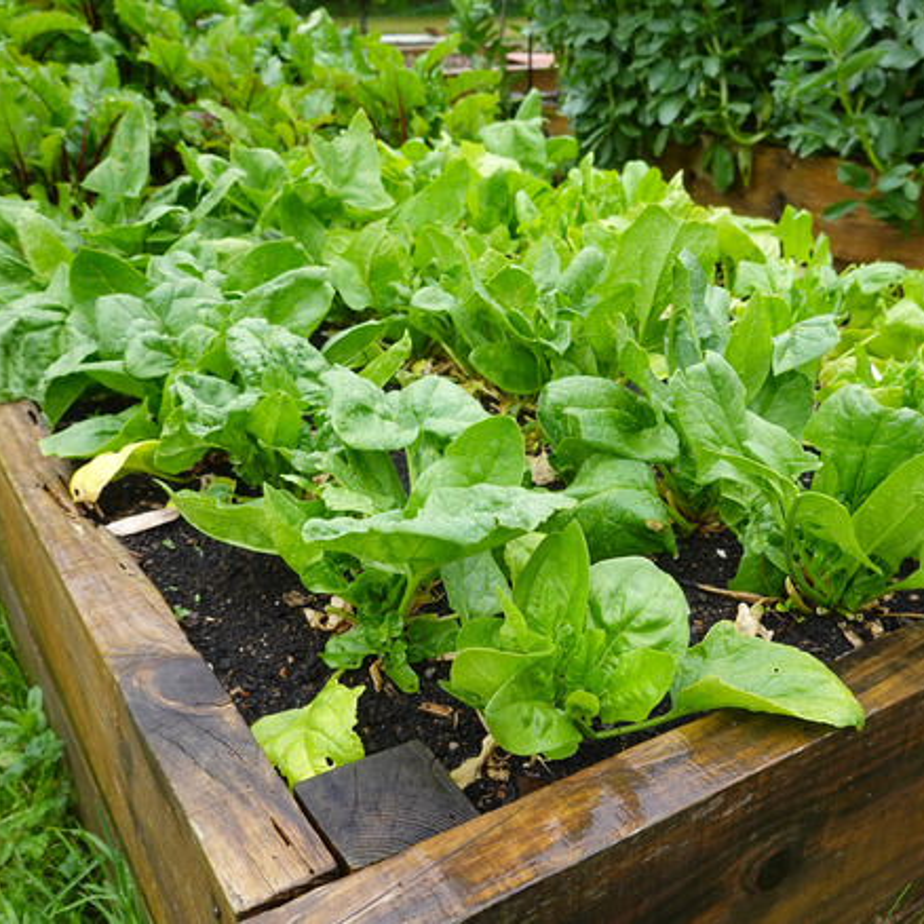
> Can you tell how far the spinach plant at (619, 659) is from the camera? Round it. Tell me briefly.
About 0.87 m.
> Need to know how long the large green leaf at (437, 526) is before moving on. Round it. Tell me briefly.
Around 0.17 m, longest side.
